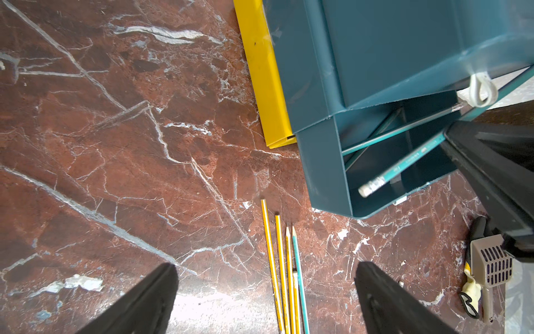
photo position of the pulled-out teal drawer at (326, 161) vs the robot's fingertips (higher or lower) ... higher
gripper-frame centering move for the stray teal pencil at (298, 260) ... 4.8 cm right, 15.4 cm down
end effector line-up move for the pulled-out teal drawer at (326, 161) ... 5.4 cm right, 1.7 cm up
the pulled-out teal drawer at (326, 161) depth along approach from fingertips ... 8.7 cm
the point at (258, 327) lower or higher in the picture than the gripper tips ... lower
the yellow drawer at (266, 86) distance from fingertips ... 18.6 cm
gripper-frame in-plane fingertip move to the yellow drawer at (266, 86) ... 0.1 cm right, 6.7 cm up
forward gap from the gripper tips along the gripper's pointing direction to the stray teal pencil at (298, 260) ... 12.5 cm
